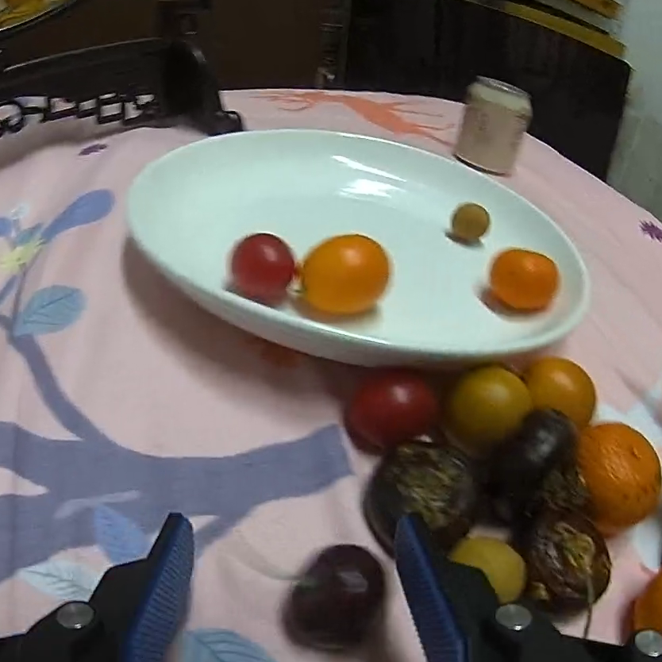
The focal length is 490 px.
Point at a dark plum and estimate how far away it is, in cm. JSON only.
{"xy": [334, 603], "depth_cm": 11.9}
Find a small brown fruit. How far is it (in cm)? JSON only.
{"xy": [471, 221], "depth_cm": 27.6}
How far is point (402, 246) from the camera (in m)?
0.275
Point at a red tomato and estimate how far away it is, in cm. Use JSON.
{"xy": [263, 266], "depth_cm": 19.9}
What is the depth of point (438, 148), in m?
0.439
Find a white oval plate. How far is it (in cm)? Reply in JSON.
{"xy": [348, 185], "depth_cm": 32.2}
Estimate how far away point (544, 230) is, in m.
0.269
